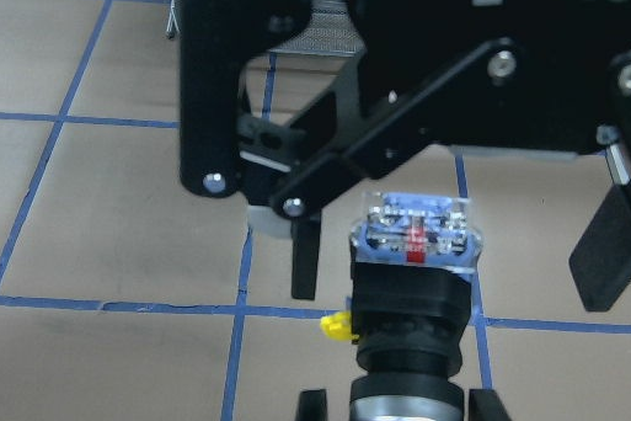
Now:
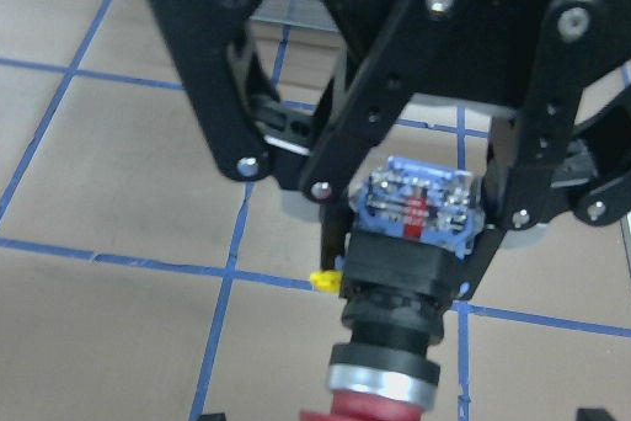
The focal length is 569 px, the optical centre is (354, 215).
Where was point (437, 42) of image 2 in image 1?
moved
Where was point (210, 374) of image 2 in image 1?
[232, 416]
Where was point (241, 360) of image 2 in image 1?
[261, 397]
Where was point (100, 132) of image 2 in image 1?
[95, 178]
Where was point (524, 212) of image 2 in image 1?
moved
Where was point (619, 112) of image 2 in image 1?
moved
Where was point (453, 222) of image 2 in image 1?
moved
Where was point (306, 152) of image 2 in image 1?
moved
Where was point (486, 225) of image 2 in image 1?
moved
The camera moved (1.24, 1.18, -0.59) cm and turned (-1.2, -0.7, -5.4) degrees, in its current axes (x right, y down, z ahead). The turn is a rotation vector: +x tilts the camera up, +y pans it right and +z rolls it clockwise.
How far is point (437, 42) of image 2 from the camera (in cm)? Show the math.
Same point in image 1: it moved, so can't triangulate
Depth by eye ≈ 12.5 cm
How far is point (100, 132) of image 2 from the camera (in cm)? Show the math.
Same point in image 1: (95, 178)
Lens distortion: small
Without the rotation = (95, 178) rotated by (1.2, 0.7, 5.4) degrees = (108, 142)
Parallax in y = 142 − 132 = 10 px
Pixels from centre = 142 − 215 = -73 px
Depth = (focal length × move down − pixels from centre × move ahead) / parallax = (569 × 1.18 − (-73) × (-0.59)) / 10 = (671.42 − 43.07) / 10 = 628.35 / 10 = 62.8 cm
